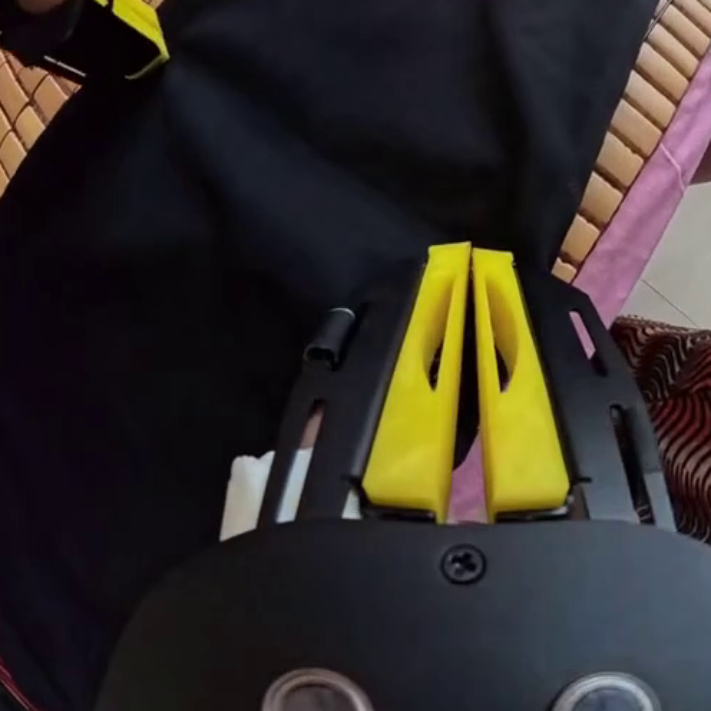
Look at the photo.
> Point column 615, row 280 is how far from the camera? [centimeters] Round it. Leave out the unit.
19
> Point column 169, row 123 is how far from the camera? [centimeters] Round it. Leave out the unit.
18
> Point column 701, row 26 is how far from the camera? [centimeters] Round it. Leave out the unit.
13
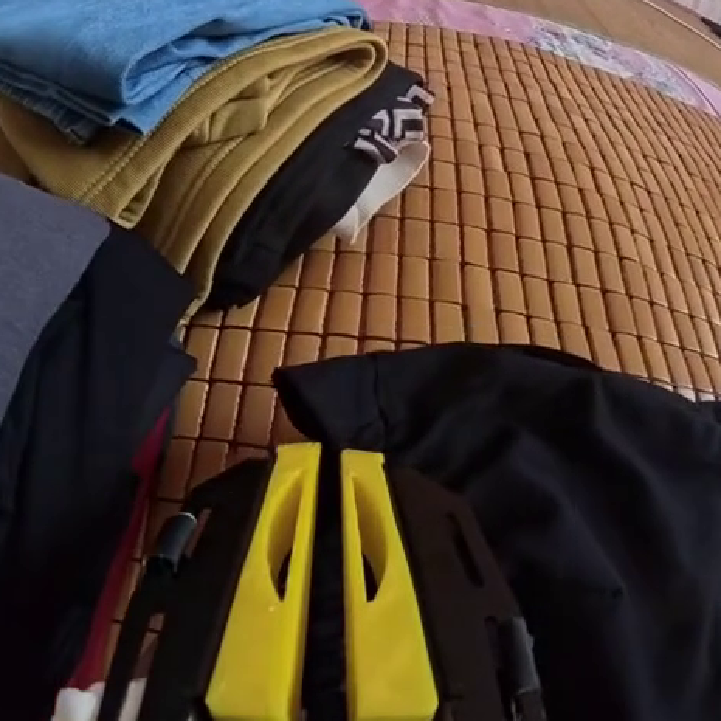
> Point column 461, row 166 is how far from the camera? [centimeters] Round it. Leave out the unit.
40
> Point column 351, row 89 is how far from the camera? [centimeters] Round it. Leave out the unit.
26
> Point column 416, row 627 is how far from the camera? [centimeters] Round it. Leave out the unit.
7
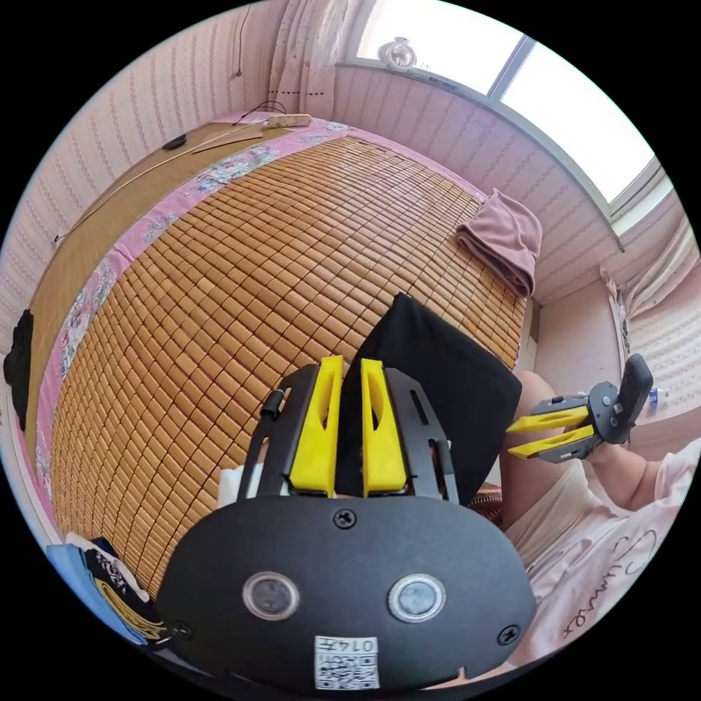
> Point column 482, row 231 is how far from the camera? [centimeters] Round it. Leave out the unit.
42
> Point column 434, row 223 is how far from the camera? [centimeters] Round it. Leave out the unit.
45
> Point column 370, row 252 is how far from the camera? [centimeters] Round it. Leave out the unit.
39
